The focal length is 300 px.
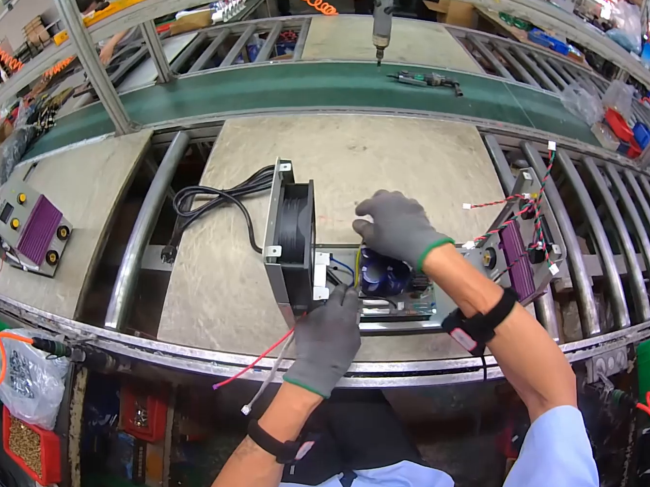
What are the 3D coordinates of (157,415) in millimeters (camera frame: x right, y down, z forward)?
(-480, 497, 654)

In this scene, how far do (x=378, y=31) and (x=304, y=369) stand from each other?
678mm

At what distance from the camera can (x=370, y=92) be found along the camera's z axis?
80.5cm

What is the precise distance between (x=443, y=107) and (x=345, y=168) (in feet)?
1.330

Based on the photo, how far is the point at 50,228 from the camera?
0.484 m

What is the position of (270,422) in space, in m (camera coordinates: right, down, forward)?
(-0.066, 0.221, 0.314)

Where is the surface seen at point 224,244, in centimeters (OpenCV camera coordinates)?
(-19.5, 0.2, 55.5)

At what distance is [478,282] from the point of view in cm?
30.6

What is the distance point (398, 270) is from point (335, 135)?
0.409m

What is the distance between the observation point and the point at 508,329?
267 mm

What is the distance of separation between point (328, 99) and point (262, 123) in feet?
0.723

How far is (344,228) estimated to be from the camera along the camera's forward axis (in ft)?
1.861

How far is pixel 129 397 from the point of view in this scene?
66.6 centimetres

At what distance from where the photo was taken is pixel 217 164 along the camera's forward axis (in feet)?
2.149

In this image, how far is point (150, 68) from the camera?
1024 millimetres

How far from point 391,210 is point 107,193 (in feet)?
2.424

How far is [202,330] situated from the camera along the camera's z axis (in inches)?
18.43

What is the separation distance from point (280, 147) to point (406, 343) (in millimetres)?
501
